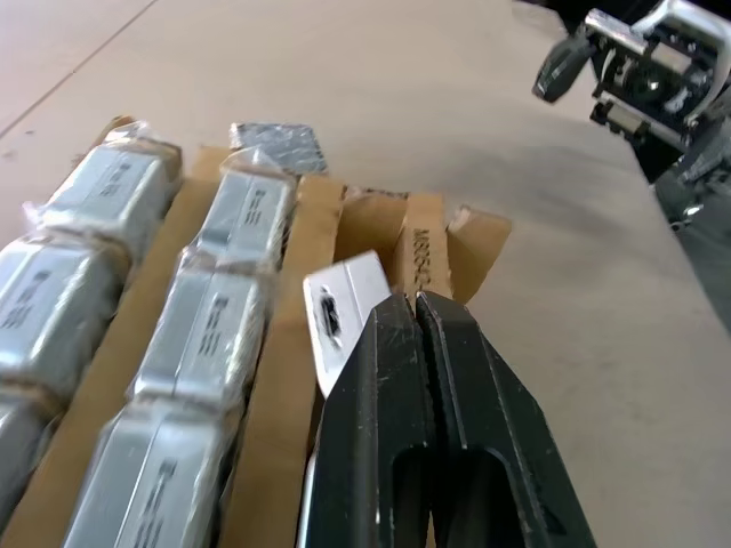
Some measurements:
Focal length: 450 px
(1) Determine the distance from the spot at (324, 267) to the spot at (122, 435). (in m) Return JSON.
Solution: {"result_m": 0.081}
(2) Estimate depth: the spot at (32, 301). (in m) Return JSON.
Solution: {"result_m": 0.115}
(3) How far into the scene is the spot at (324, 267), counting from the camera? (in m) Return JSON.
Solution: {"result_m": 0.158}
